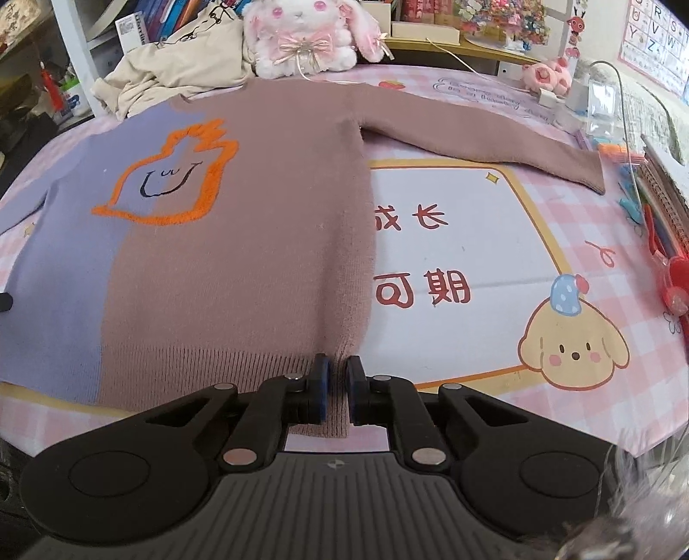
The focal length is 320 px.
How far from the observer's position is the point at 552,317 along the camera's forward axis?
0.588ft

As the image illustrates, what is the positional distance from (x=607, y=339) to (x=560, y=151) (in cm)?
24.3

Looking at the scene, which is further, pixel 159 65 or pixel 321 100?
pixel 159 65

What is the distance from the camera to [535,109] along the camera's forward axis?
360 mm

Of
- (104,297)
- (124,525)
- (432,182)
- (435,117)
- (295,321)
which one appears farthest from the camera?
(435,117)

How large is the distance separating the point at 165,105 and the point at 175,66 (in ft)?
0.33

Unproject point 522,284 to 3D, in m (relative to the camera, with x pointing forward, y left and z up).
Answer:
(0.195, -0.131, 0.002)

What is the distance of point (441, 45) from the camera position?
41.9cm

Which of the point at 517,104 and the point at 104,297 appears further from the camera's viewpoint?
the point at 517,104

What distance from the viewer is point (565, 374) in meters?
0.16

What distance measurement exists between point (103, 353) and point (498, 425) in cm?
21.6

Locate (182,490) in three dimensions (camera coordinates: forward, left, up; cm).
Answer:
(4.4, 2.6, -3.5)

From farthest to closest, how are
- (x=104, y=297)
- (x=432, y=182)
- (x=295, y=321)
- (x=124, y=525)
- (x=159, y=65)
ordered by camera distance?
(x=159, y=65) > (x=432, y=182) > (x=104, y=297) > (x=295, y=321) > (x=124, y=525)

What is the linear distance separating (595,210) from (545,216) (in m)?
0.08

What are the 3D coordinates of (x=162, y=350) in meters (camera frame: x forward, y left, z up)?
(0.158, 0.094, -0.035)

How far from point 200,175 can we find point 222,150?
0.137 feet

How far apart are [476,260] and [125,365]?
235 mm

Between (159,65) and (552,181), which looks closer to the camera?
(552,181)

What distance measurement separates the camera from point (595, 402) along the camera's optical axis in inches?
5.65

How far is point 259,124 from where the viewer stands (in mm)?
316

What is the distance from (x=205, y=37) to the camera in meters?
0.39

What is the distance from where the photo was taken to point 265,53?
0.39m

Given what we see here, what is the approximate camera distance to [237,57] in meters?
0.39
